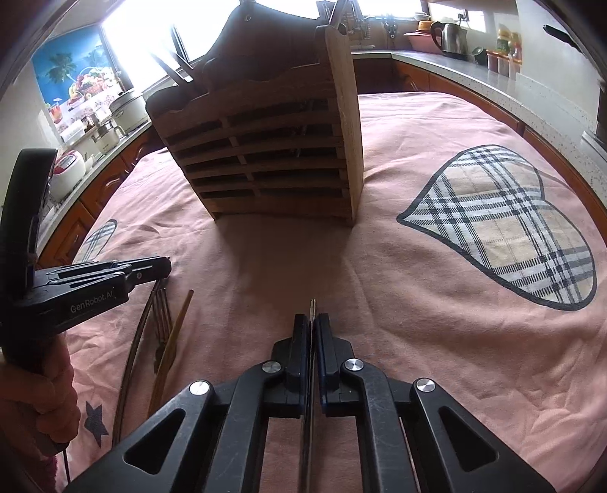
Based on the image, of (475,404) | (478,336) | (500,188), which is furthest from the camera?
(500,188)

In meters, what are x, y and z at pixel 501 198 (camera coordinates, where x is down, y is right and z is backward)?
(-0.054, 0.169, -0.147)

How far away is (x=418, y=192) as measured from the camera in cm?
17.8

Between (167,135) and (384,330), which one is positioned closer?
(384,330)

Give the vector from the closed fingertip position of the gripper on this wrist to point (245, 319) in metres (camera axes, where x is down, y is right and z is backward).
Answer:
(0.001, -0.041, -0.012)

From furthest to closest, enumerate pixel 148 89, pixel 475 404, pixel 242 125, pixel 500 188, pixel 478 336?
1. pixel 148 89
2. pixel 500 188
3. pixel 242 125
4. pixel 478 336
5. pixel 475 404

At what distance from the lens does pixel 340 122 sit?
0.11 meters

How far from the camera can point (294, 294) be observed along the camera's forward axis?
146 mm

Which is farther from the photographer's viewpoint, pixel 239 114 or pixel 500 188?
pixel 500 188

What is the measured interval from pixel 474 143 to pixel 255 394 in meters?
0.32

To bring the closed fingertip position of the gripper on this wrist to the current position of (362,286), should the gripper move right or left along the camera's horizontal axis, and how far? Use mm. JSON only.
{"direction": "right", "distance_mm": 32}

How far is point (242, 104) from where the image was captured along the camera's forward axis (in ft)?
0.37

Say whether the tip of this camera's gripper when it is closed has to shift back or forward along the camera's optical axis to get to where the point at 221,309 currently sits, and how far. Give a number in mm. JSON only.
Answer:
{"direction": "forward", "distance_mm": 20}

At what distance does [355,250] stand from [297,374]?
0.333ft

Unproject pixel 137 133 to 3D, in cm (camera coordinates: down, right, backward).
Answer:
(-75.2, -101.1, -95.4)

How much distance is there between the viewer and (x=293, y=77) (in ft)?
0.31

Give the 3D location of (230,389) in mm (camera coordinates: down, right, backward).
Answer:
(45, -27, -69)

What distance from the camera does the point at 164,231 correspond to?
9.01 inches

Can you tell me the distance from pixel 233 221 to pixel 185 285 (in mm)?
73

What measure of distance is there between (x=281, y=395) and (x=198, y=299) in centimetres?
11.6

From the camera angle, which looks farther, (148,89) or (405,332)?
(148,89)

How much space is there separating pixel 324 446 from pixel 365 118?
372mm

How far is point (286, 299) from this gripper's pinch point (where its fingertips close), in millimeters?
24

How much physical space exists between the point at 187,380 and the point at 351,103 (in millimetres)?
205

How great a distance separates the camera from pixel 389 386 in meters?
0.07

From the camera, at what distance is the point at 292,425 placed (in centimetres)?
9.8

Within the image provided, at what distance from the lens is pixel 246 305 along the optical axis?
0.482ft
